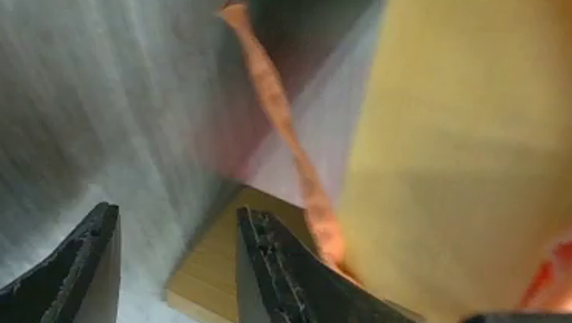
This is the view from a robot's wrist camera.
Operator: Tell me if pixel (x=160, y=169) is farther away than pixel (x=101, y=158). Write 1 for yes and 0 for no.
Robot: 1
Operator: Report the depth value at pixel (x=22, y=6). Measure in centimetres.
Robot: approx. 10.9 centimetres
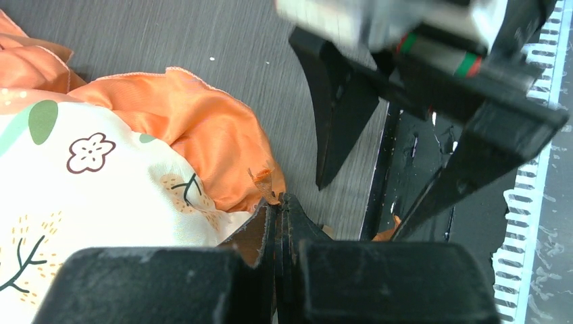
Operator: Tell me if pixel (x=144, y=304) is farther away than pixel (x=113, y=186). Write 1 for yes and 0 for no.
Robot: 0
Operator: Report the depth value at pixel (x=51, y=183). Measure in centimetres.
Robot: approx. 13.0 centimetres
